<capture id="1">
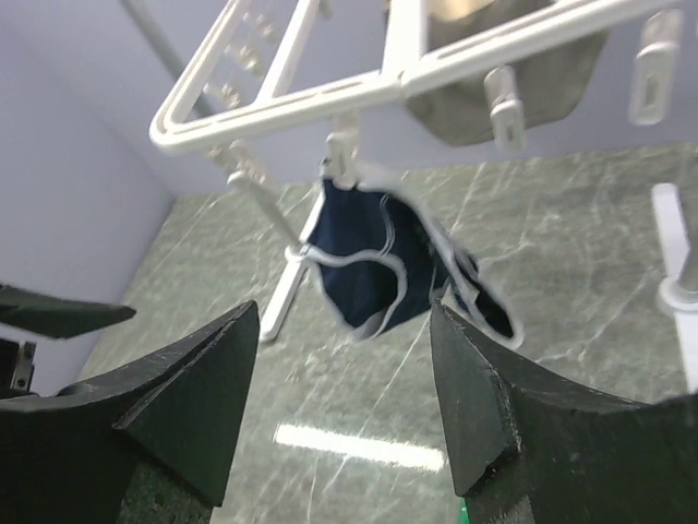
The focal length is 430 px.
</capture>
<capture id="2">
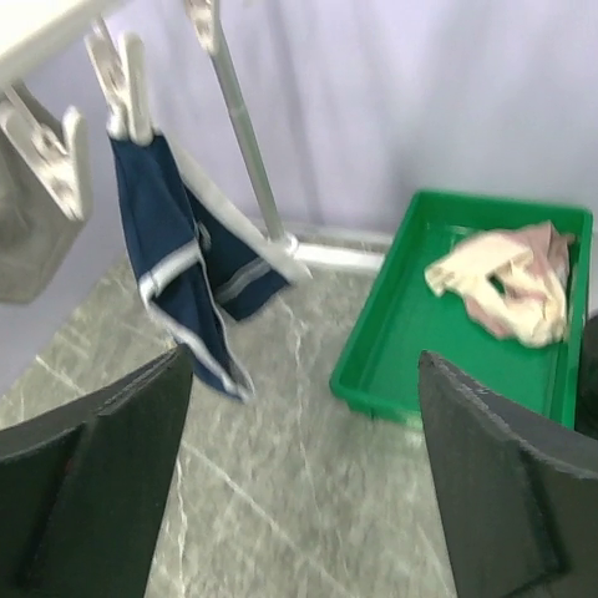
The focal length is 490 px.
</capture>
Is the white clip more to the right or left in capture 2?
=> left
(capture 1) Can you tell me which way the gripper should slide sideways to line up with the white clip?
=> right
